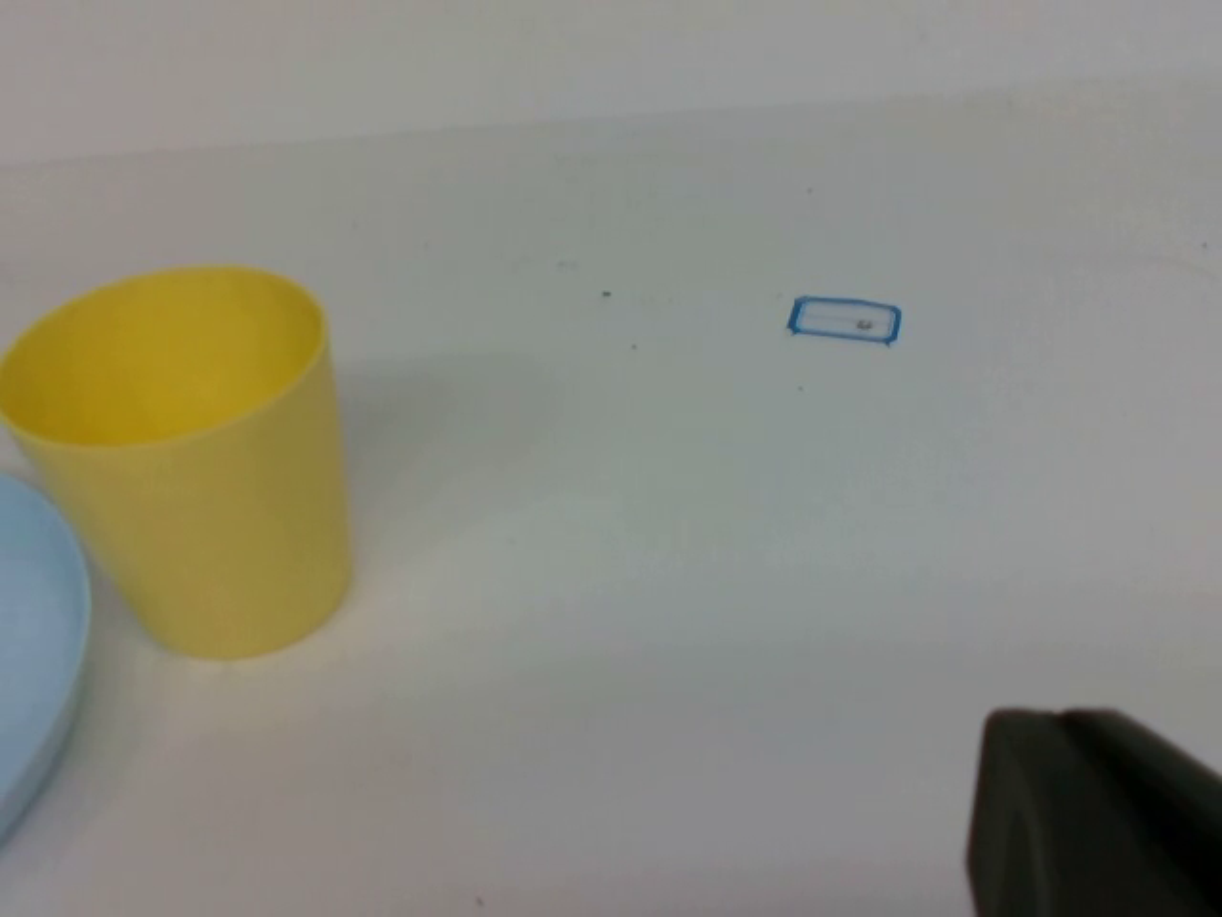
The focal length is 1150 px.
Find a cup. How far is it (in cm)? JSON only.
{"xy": [189, 461], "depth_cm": 26.8}
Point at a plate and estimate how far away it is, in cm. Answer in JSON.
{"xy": [31, 648], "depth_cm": 33.0}
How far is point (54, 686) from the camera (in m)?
0.320
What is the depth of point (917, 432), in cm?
37.9
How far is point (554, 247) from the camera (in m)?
0.477
